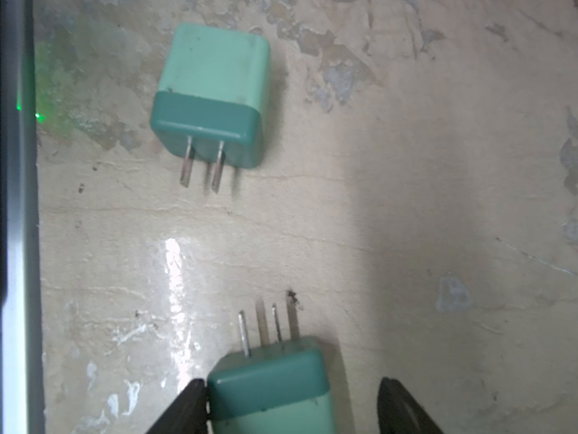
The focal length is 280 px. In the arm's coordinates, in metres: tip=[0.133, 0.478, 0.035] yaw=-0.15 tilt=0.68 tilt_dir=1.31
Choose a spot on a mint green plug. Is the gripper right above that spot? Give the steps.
Mint green plug: pixel (271, 408)
Spot straight below the gripper: (297, 398)
Offset right in the picture ≈ -0.009 m
Offset up in the picture ≈ -0.002 m
Picture right, in the arm's axes = (cos(yaw), sin(yaw)) = (cos(-0.15), sin(-0.15)) = (0.989, -0.149)
Picture up, in the arm's axes = (-sin(yaw), cos(yaw)) = (0.149, 0.989)
Move = offset right × picture right + offset up × picture up = -0.009 × (0.989, -0.149) + (-0.002) × (0.149, 0.989) = (-0.009, -0.001) m
Goal = tip + move = (0.133, 0.478) + (-0.009, -0.001) = (0.124, 0.477) m
Length of the move = √((-0.009)² + (-0.001)²) = 0.009 m
Lined up (within 0.02 m)? 0.009 < 0.02, so yes
